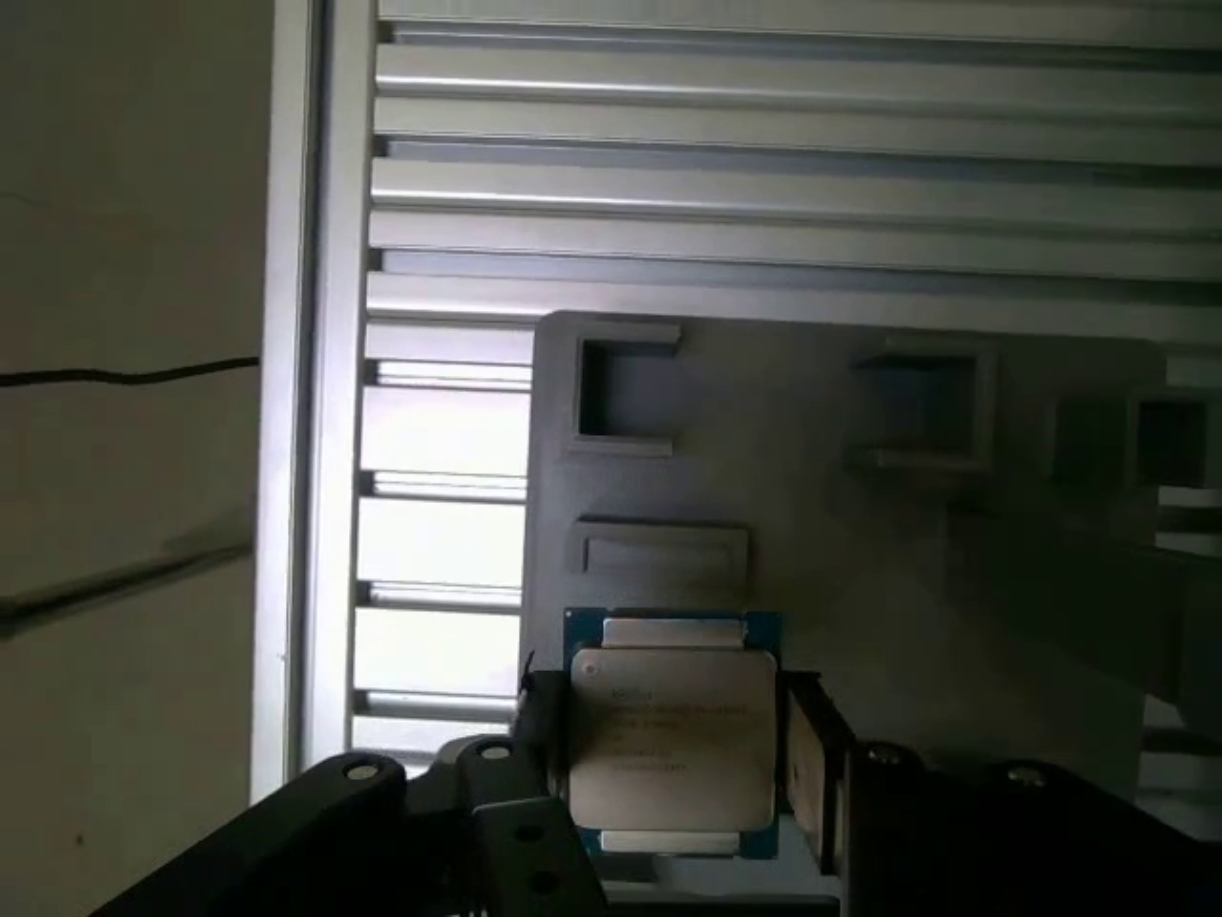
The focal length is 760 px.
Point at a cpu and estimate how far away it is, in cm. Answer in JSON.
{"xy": [673, 734], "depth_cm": 15.3}
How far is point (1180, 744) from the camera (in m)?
0.27
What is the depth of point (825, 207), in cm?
26.2
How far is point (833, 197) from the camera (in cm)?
26.2
